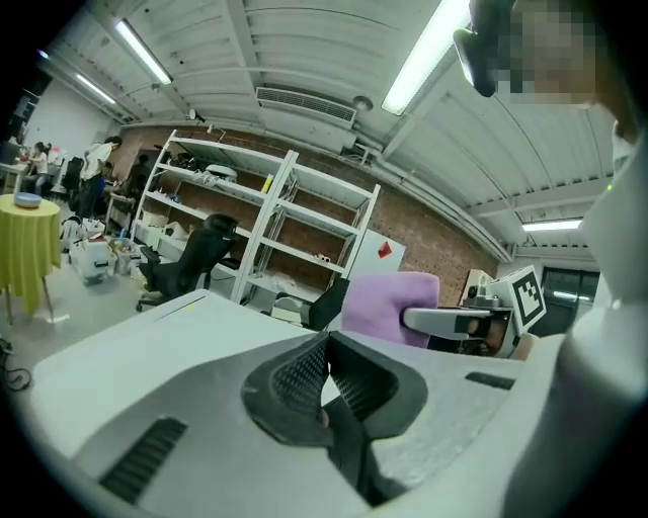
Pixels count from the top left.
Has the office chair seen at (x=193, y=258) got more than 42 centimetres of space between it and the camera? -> Yes.
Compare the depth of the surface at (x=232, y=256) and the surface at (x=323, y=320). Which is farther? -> The surface at (x=232, y=256).
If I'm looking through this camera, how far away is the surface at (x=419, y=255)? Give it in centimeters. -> Roughly 236 centimetres.
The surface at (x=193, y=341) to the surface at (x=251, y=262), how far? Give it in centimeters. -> Roughly 128 centimetres.
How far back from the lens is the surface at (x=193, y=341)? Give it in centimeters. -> Roughly 28 centimetres.
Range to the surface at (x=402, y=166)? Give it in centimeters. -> Roughly 219 centimetres.
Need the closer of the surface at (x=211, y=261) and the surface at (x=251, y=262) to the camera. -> The surface at (x=211, y=261).
